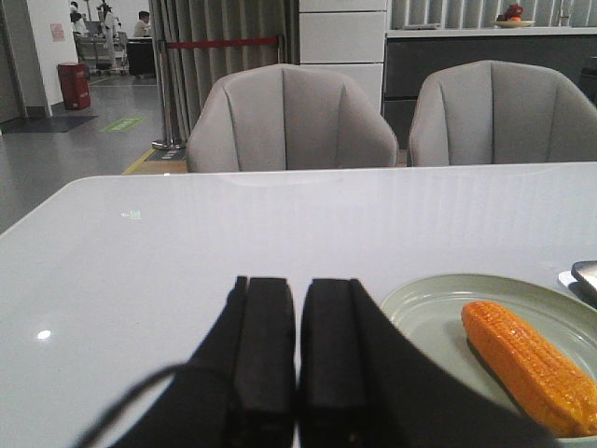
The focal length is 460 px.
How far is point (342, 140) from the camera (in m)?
1.120
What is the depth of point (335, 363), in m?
0.084
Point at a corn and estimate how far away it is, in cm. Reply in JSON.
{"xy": [546, 383], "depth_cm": 29.9}
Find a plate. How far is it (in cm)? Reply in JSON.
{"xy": [423, 308], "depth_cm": 43.0}
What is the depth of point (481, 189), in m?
0.774
